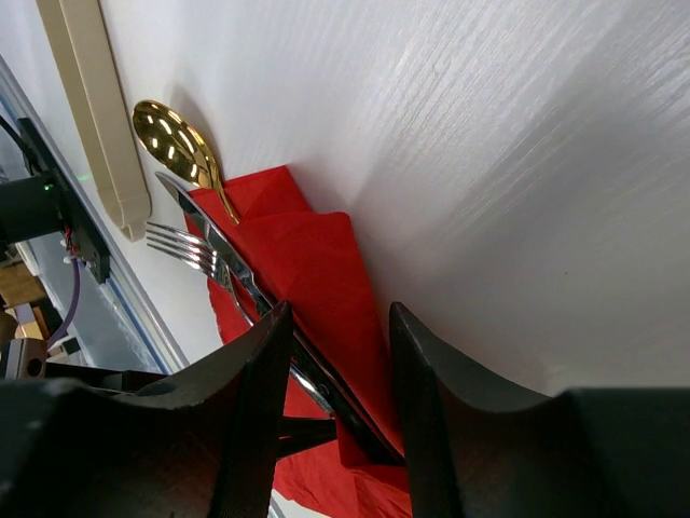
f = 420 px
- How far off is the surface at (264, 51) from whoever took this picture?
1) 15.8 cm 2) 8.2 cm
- 1
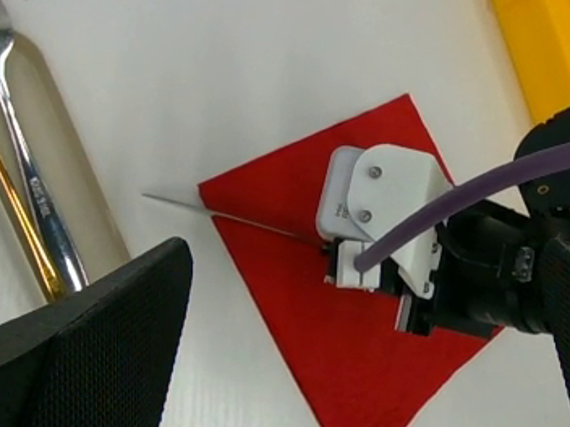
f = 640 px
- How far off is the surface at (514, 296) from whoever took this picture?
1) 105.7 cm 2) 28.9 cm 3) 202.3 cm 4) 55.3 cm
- 2
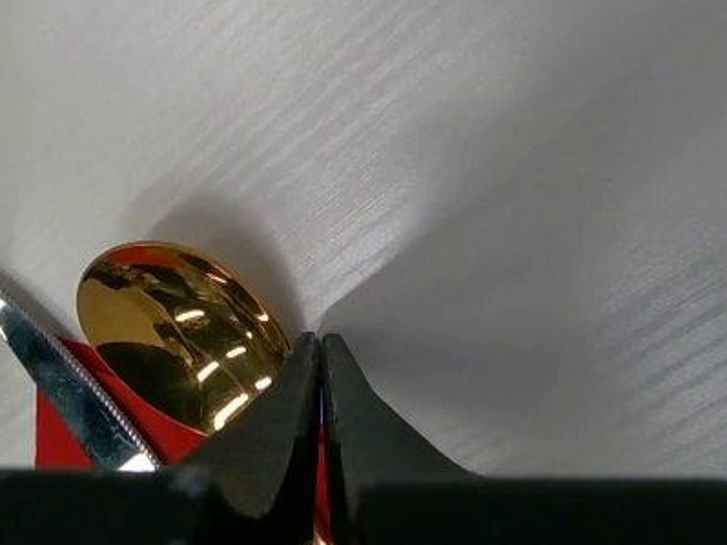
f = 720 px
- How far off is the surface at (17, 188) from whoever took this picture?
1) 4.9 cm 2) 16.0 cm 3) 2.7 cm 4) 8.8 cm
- 2
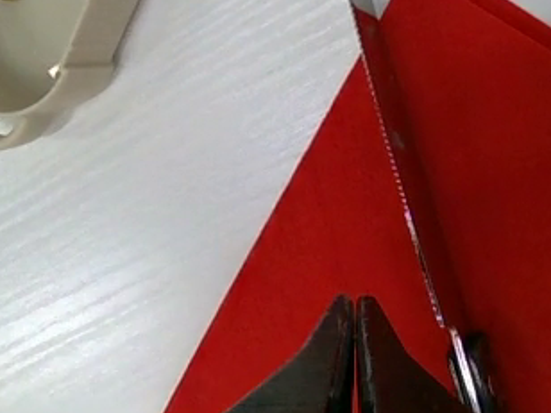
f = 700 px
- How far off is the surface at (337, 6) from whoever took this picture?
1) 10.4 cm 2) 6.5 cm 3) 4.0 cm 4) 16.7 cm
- 4
